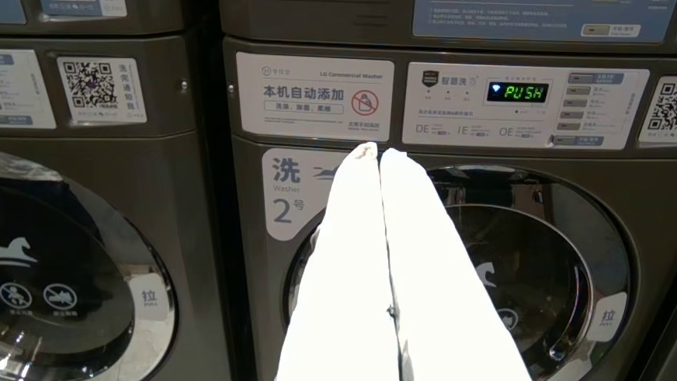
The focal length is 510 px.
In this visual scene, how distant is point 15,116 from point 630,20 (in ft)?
2.430

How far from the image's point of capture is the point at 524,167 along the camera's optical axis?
2.158ft

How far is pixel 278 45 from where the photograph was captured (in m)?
0.591

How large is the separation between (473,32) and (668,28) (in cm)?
21.2

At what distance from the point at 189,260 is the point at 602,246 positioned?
0.613m

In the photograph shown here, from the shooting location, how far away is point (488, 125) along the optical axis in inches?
24.57

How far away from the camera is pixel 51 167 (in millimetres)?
695

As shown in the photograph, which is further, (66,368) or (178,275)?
(66,368)

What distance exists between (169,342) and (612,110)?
0.761 meters

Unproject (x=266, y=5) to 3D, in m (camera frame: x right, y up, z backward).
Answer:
(-0.080, 0.205, -0.568)

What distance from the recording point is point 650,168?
660mm

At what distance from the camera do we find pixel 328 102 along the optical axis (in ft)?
2.039

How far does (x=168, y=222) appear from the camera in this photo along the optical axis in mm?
747

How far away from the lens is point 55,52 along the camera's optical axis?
1.985 feet

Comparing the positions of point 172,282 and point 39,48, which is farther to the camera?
point 172,282

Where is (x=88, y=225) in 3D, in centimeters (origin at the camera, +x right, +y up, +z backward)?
(-37.1, -5.2, -75.0)

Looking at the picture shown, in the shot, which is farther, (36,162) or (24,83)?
(36,162)
